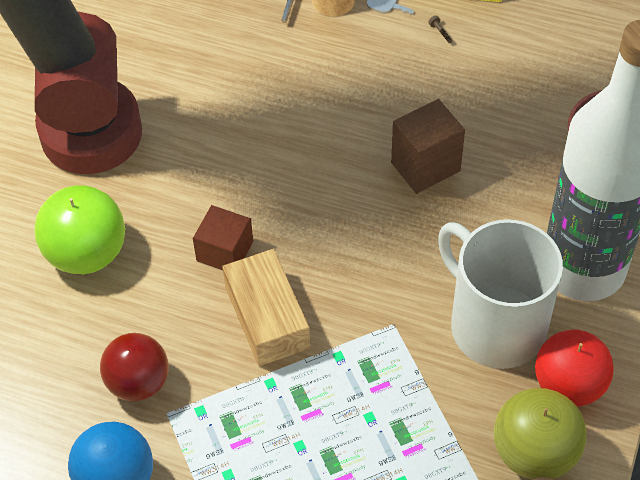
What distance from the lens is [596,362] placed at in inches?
43.41

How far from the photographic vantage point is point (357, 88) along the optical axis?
133.6 centimetres

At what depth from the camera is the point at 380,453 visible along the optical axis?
112.2 centimetres

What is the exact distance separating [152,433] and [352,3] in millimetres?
503

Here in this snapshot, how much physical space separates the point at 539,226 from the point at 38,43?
1.544ft

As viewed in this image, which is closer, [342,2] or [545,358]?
[545,358]

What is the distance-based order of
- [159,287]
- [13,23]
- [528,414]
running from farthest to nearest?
[159,287] > [13,23] > [528,414]

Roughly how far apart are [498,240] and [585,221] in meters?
0.077

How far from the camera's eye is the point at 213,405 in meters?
1.148

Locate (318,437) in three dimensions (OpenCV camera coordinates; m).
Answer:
(-0.001, 0.163, 1.131)

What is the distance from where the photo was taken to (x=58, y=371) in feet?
3.836

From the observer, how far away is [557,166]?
1280mm

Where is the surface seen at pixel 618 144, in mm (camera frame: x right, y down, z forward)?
(224, -72, 1030)

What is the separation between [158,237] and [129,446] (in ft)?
0.798

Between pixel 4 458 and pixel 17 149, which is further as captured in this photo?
pixel 17 149

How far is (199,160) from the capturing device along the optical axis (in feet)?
4.236

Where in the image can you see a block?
[266, 307]

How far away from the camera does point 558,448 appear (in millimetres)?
1058

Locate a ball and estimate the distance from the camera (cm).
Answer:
(134, 367), 111.0 cm
